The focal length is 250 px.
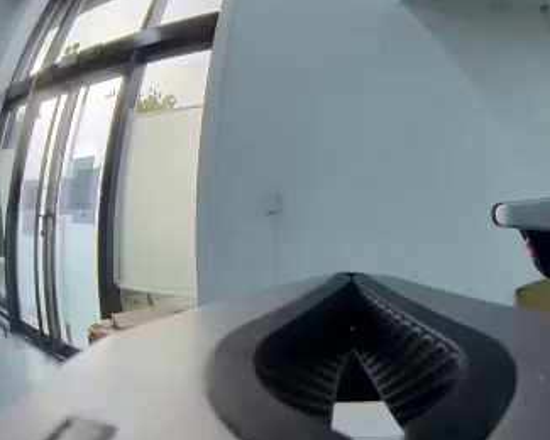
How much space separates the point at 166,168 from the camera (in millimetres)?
1810

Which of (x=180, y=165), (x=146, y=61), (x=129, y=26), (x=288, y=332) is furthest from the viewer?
(x=129, y=26)

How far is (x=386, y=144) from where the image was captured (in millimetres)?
1045

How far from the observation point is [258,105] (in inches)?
49.03

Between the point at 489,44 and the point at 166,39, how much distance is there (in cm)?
245.2

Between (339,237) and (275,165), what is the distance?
0.450 metres

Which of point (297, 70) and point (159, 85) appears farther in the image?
point (159, 85)

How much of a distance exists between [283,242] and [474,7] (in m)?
1.820

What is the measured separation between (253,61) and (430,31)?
1059 mm

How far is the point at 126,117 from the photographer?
1.958 metres

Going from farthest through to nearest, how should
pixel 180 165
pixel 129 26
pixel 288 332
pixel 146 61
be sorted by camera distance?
pixel 129 26 > pixel 146 61 > pixel 180 165 > pixel 288 332

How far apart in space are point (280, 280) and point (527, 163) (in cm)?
132.2

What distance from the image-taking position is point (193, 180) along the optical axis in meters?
1.720

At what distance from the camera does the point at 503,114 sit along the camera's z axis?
857mm

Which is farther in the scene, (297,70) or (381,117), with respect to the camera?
(297,70)

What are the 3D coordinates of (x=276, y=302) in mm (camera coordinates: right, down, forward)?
(0, 29, 94)

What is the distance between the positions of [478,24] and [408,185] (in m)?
1.148

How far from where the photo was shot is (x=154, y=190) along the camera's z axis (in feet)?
6.023

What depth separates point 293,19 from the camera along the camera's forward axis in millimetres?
1215

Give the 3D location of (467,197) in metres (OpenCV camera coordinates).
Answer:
(0.849, -0.059, 0.929)

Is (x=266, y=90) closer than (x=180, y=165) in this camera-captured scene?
Yes

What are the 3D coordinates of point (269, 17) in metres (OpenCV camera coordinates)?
(-0.103, -1.212, 1.264)

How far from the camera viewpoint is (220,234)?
126.6cm
